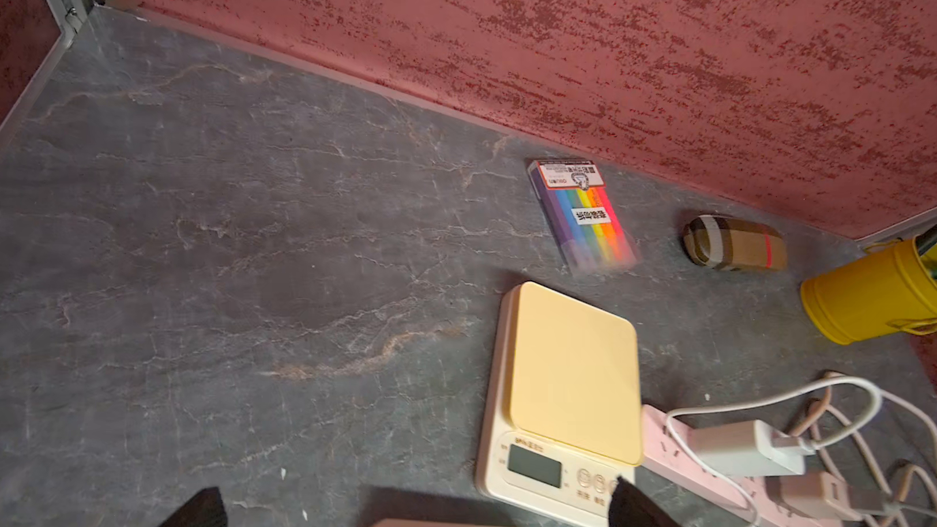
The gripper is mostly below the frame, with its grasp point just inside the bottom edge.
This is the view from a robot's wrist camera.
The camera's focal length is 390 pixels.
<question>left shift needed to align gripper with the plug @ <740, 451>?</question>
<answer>nope</answer>
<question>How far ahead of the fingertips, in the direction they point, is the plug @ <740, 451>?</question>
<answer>15.5 cm</answer>
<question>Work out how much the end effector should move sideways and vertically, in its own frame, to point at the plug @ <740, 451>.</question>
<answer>right 25.7 cm, down 16.1 cm</answer>
